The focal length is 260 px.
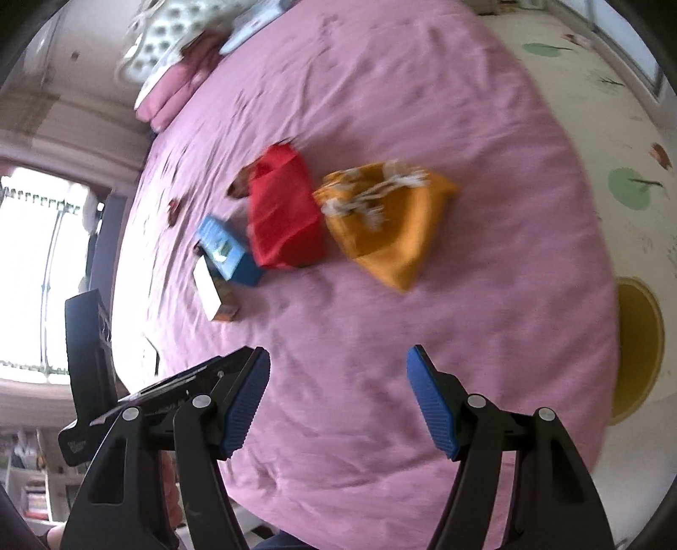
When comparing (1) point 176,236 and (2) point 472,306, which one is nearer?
(2) point 472,306

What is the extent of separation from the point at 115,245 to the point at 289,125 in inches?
78.61

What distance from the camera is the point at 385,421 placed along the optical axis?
0.226m

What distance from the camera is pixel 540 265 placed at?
0.176 metres

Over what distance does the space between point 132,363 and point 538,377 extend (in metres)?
1.179

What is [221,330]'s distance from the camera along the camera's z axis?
392mm

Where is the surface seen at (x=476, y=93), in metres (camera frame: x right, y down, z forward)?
(0.170, -0.233, 0.219)

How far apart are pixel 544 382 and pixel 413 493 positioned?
164 mm

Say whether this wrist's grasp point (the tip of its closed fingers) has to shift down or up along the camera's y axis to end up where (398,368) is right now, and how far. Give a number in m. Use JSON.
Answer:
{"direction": "down", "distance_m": 0.043}

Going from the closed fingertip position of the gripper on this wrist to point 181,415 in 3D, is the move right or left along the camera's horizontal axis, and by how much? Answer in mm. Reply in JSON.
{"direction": "left", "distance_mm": 52}

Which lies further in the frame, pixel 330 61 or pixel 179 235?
pixel 179 235

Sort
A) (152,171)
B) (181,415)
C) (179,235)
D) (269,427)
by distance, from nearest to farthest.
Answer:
(181,415), (269,427), (179,235), (152,171)

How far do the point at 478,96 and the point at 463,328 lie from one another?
0.893ft

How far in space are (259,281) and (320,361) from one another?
15.0 cm

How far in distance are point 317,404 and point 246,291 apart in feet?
0.640

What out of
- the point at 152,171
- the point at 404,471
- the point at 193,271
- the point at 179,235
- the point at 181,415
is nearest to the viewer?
the point at 181,415

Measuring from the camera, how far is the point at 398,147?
26.8 cm

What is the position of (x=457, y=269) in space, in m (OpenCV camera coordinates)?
(0.108, -0.013, 0.218)

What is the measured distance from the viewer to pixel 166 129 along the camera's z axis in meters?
1.186

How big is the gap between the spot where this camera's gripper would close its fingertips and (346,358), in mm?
139

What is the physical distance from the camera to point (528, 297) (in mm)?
179

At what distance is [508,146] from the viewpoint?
199mm

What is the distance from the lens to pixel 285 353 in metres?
0.308

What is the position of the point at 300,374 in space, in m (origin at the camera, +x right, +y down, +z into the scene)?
(-0.044, 0.106, 0.290)

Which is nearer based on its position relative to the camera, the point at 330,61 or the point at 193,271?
the point at 330,61

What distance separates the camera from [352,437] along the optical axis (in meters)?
0.240

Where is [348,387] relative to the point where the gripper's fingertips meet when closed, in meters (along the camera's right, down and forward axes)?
(0.010, 0.071, 0.125)
